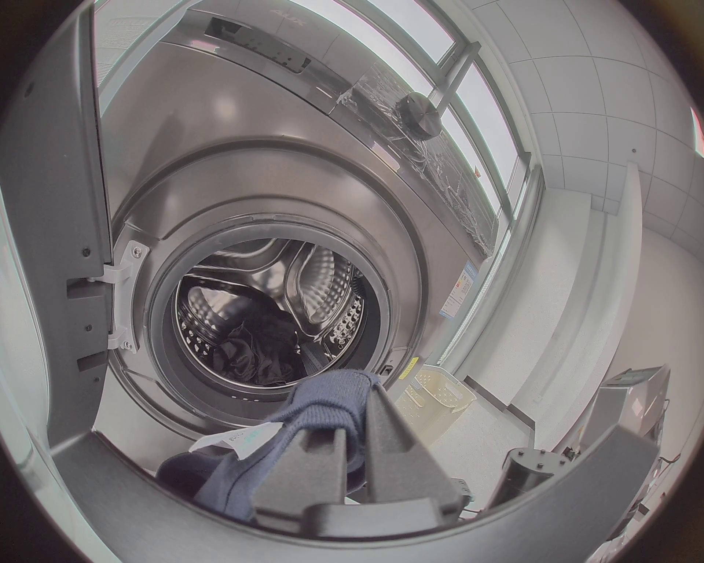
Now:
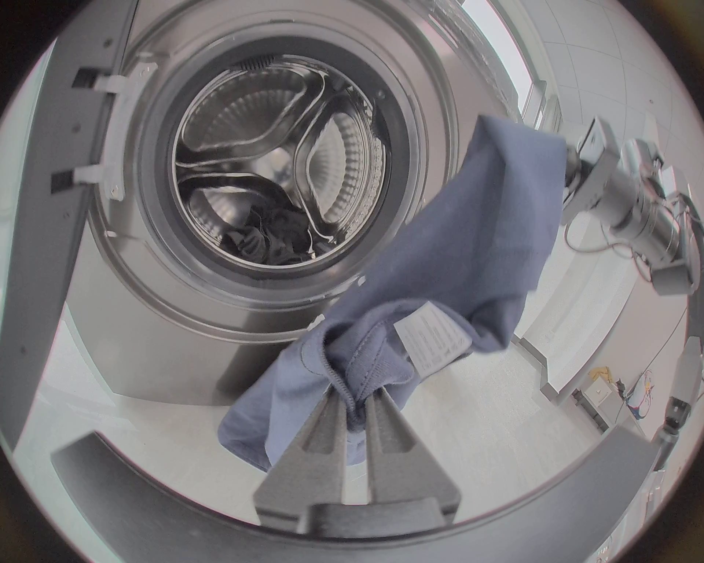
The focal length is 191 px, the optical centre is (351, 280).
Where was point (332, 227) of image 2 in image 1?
[316, 327]
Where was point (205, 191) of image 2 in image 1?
[202, 290]
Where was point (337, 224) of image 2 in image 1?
[321, 324]
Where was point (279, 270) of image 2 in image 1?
[266, 392]
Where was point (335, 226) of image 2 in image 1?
[319, 325]
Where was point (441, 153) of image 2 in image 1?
[410, 309]
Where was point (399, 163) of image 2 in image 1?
[371, 322]
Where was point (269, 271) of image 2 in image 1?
[257, 393]
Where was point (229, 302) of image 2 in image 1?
[224, 425]
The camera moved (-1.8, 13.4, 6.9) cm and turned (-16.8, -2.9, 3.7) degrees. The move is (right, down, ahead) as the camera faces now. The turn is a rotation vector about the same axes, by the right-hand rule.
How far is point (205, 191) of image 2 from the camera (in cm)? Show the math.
Match in image 1: (202, 290)
Lens distortion: too large to triangulate
Depth ≈ 35.1 cm
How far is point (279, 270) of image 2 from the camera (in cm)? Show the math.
Match in image 1: (266, 392)
Lens distortion: too large to triangulate
Depth ≈ 28.9 cm
